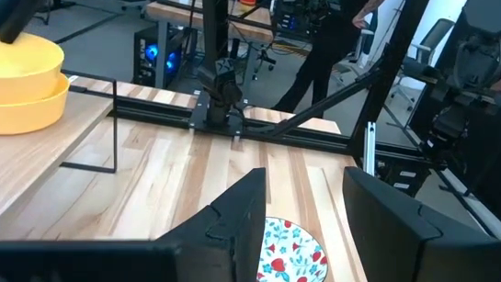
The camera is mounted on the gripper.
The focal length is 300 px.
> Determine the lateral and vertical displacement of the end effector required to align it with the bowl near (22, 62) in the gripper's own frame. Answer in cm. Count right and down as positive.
[-34.0, -0.9]
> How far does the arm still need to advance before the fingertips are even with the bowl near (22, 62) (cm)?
28.5
